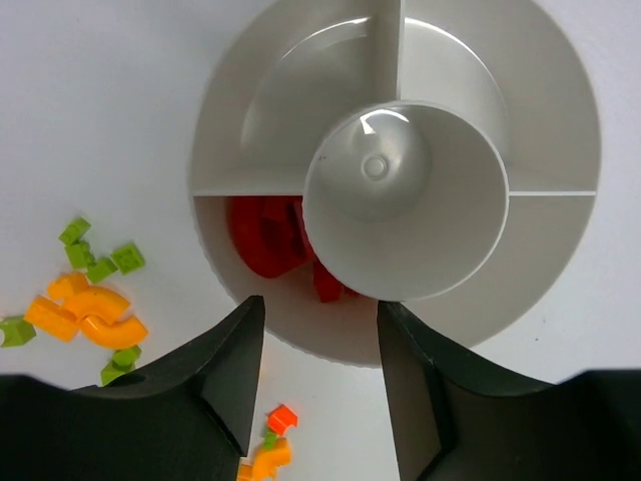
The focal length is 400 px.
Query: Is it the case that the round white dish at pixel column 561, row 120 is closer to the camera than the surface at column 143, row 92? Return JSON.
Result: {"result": true}
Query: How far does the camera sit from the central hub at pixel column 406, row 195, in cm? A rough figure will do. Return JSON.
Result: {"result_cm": 21}
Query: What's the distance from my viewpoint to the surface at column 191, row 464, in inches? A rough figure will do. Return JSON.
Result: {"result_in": 3}
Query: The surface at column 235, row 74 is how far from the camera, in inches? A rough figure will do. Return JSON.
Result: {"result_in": 6}
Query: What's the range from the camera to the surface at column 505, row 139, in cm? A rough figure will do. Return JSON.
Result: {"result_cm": 20}
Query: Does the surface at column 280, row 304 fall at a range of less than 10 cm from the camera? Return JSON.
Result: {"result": false}
